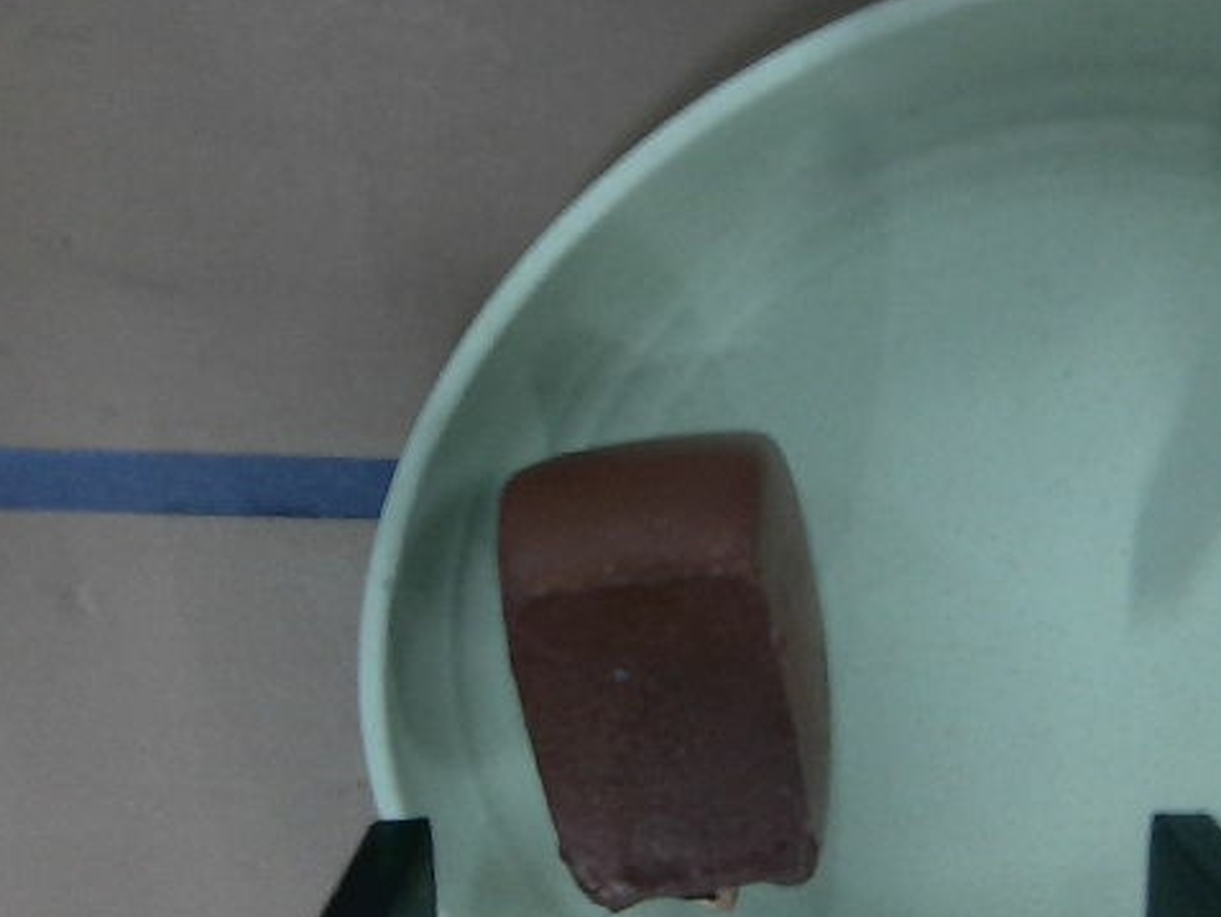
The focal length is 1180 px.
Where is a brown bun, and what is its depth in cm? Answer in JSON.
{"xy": [665, 670], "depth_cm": 13.0}
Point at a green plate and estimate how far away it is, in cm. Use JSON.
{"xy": [1097, 315], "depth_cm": 15.9}
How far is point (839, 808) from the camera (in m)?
0.190
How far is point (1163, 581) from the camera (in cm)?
17.7
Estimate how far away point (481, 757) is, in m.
0.167
